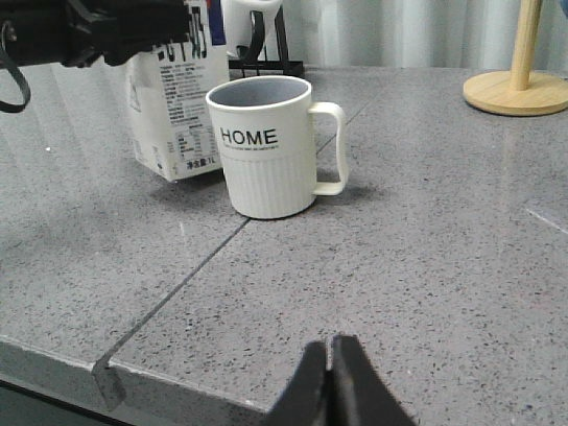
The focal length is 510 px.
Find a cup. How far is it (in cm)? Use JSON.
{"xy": [261, 114], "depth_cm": 36.8}
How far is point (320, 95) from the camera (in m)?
0.691
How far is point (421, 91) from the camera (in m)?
0.672
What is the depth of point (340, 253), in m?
0.378
